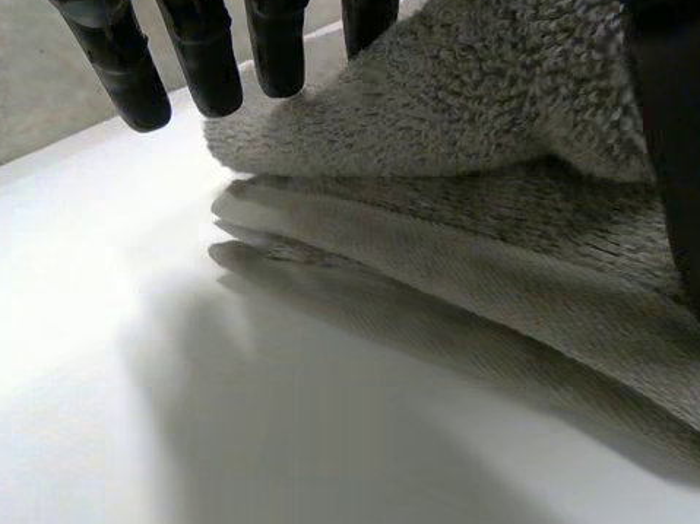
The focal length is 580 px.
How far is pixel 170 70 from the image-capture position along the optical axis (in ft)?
2.286

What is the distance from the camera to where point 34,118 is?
2.111 ft

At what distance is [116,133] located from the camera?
564 mm

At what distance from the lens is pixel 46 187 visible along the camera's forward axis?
45.2cm
